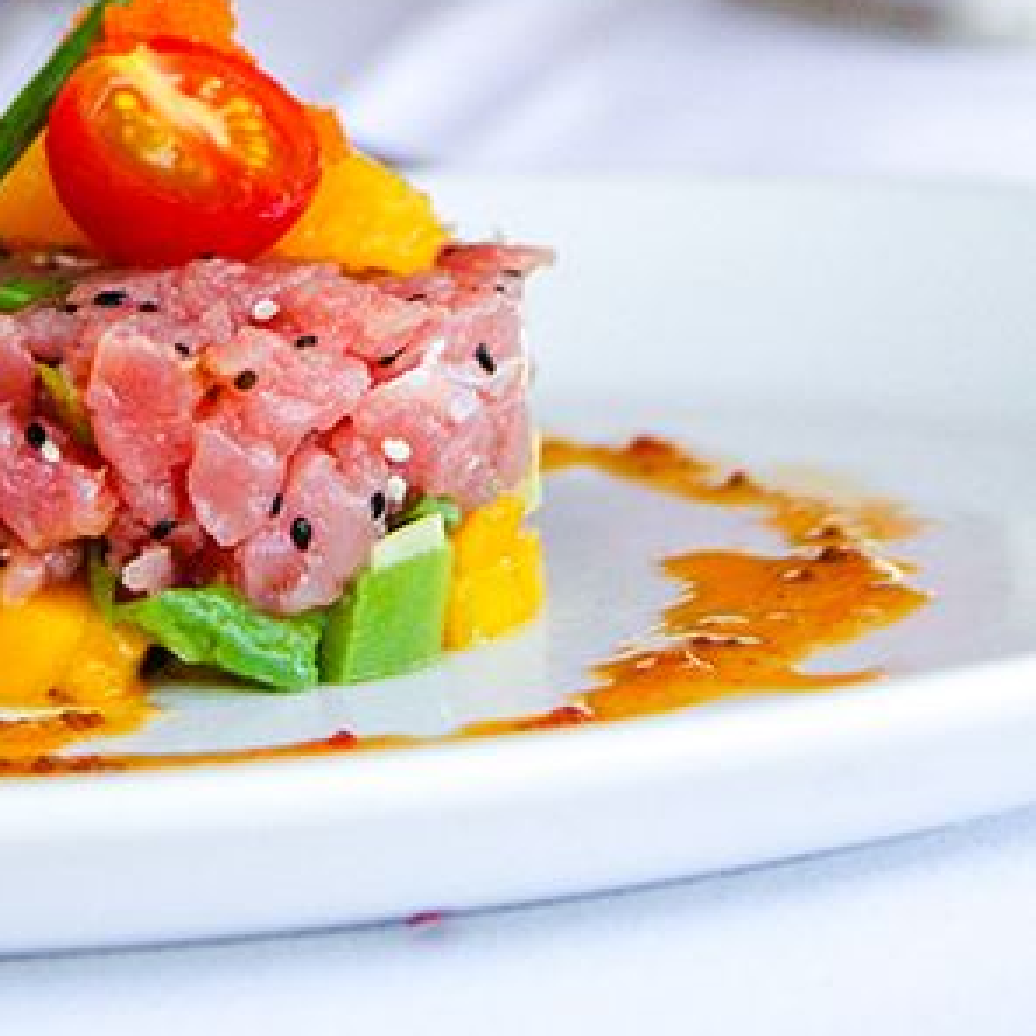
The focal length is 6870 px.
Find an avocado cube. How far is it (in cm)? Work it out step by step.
Pixel: (393, 607)
Endpoints: (344, 680), (442, 523)
Size in the image = √((442 − 344)² + (680 − 523)²) = 185 px
True size ≈ 1.8 cm
Distance = focal length × true size / size in the image = 6870 × 1.8 / 185 = 66.8 cm
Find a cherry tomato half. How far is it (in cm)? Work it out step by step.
Pixel: (180, 152)
Endpoints: (47, 131), (320, 176)
Size in the image = √((320 − 47)² + (176 − 131)²) = 277 px
True size ≈ 2.7 cm
Distance = focal length × true size / size in the image = 6870 × 2.7 / 277 = 67.0 cm
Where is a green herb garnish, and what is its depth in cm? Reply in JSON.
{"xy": [33, 113], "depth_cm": 66.5}
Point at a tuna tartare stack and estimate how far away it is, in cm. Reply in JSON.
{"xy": [148, 397], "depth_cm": 65.3}
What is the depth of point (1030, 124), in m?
0.956
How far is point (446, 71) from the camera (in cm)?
99.4
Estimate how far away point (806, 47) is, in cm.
101.5
